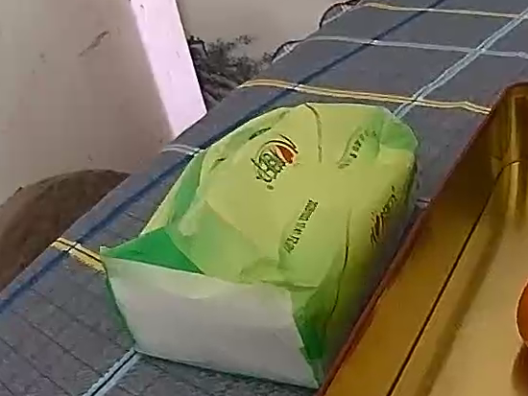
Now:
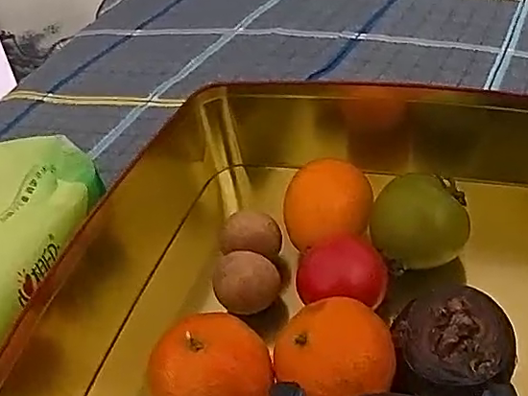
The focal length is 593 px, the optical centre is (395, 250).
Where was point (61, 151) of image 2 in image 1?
[384, 120]
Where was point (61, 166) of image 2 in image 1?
[384, 133]
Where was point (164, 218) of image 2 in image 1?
[477, 192]
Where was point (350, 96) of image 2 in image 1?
out of view
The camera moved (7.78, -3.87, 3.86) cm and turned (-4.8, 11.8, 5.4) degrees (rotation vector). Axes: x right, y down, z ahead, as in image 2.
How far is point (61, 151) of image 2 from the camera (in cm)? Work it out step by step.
In image 1: (384, 120)
Lens distortion: too large to triangulate
Depth ≈ 23.0 cm
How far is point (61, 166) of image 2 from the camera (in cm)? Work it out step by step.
In image 1: (384, 133)
Lens distortion: too large to triangulate
Depth ≈ 22.8 cm
